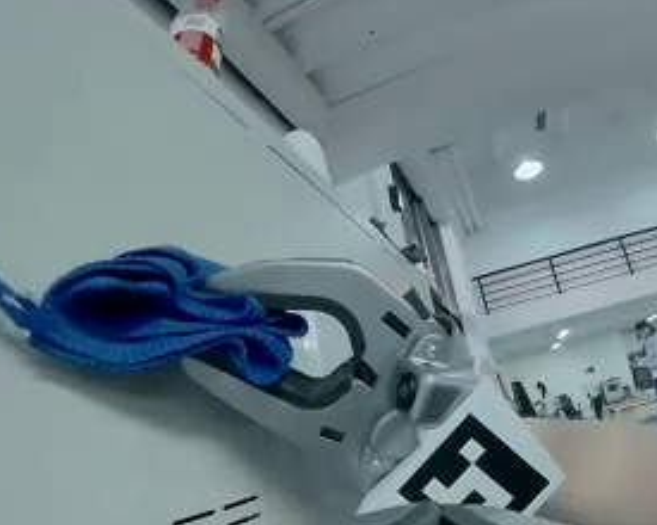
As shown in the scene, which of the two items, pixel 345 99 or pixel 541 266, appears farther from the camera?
pixel 541 266

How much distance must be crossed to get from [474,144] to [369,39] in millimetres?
3854

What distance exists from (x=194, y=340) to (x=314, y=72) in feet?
5.151

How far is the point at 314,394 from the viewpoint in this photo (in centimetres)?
18.2

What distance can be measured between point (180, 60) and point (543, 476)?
384mm

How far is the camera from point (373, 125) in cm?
156.6

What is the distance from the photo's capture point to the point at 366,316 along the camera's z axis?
6.91 inches

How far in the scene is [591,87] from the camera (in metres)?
1.157

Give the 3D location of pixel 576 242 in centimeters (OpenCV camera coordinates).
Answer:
(420.6, -51.3, 531.3)

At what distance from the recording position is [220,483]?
0.191m

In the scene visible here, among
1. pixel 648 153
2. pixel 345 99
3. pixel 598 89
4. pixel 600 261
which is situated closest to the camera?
pixel 598 89

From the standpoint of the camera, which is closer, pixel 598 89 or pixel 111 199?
pixel 111 199

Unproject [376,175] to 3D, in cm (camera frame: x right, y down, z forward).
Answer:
(30.9, -60.0, 248.6)

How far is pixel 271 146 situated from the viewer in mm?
394

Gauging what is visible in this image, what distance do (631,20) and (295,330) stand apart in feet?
5.787

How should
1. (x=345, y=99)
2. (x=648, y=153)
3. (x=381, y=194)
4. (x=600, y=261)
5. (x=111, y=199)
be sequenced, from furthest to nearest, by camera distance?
1. (x=600, y=261)
2. (x=648, y=153)
3. (x=381, y=194)
4. (x=345, y=99)
5. (x=111, y=199)

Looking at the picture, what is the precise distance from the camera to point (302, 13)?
1261mm

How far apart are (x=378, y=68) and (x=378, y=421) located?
5.242ft

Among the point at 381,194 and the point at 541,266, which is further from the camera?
the point at 541,266

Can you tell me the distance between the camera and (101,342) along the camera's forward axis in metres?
0.154

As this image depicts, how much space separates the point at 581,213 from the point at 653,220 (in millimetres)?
1332

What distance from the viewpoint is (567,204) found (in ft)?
17.675

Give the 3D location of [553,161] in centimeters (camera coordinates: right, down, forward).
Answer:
(330.3, -170.8, 483.7)
